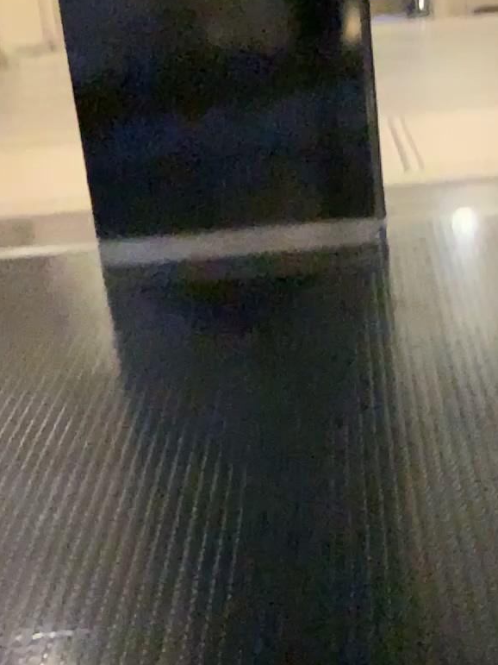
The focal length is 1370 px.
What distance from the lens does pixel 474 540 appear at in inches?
108

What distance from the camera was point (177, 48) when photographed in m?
4.99

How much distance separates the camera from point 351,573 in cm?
264

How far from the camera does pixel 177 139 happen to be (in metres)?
5.09

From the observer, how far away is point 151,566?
276cm

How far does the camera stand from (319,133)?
499 cm

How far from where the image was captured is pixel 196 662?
2389mm
